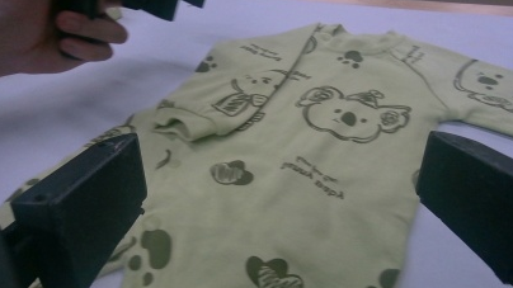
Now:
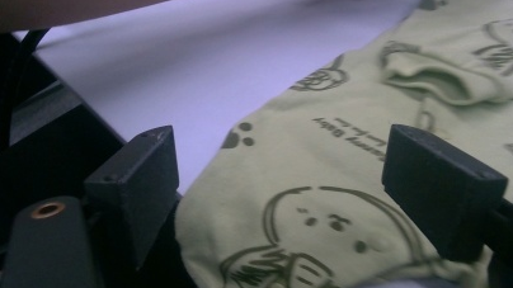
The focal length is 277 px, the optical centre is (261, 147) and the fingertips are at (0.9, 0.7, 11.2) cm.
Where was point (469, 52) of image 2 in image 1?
[213, 101]
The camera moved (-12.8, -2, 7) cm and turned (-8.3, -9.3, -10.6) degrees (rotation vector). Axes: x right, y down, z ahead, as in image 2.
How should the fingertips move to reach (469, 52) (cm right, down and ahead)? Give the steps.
In image 1: (213, 101)
Lens distortion: small
Without the rotation = (213, 101) rotated by (8.3, 9.3, 10.6) degrees = (271, 55)
Disparity in x = 271 − 469 = -198 px
Pixels from centre = 271 − 261 = 10 px
Depth = (focal length × move right − pixels from centre × move ahead) / disparity = (277 × (-12.8) − 10 × 7) / (-198) = (-3545.6 − 70) / (-198) = -3615.6 / (-198) = 18.3 cm
Right of the camera ≈ 13.9 cm
Down from the camera ≈ -6.3 cm
Offset = (right, down, depth) − fingertips = (13.9, -6.3, 18.3) − (0.9, 0.7, 11.2) = (13.0, -7.0, 7.1) cm
Between the fingers? no
